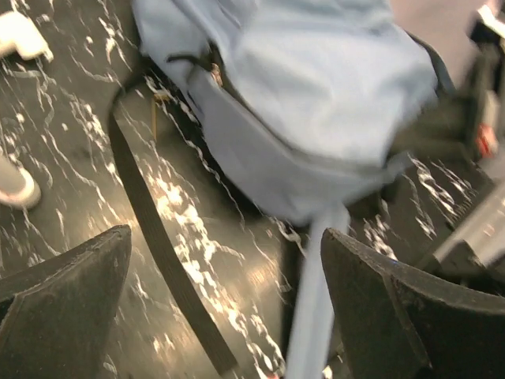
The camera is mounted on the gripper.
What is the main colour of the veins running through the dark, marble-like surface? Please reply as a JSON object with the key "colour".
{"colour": "white"}
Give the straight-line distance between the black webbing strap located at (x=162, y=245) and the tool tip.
Around 28.1 centimeters
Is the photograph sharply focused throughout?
No, much of the image appears soft or blurred, particularly towards the right side.
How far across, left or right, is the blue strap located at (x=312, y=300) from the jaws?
Right 11.4 centimeters
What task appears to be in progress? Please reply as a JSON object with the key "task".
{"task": "reaching towards a fabric item with straps, possibly to pick it up"}
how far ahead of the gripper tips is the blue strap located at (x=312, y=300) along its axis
Around 10.0 centimeters
